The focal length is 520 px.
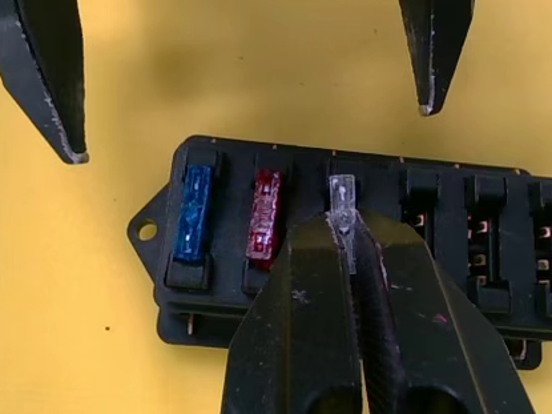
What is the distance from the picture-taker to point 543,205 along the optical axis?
0.125 meters

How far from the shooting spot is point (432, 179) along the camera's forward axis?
123mm

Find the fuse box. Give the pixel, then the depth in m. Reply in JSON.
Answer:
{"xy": [382, 185], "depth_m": 0.125}

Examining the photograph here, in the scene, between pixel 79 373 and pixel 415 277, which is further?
pixel 79 373

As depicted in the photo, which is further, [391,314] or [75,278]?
[75,278]

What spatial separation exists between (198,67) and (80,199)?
0.162ft

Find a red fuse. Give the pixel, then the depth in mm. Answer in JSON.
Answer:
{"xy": [265, 218], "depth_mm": 119}

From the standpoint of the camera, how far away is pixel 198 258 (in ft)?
0.379

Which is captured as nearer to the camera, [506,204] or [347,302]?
[347,302]

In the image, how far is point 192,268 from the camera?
11.6cm

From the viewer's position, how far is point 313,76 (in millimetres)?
152

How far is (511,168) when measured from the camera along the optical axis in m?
0.136

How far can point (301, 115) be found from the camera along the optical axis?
0.493ft

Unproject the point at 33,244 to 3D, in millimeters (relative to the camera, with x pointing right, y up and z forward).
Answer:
(-61, -9, 136)

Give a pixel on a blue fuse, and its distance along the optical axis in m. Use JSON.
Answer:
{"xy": [196, 221], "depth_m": 0.117}

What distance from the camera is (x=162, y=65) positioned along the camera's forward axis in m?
0.151

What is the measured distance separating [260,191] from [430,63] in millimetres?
46

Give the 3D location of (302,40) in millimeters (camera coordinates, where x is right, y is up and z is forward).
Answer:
(8, 50, 155)

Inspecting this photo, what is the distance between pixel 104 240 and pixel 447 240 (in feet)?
0.280

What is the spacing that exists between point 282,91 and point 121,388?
8.9 centimetres
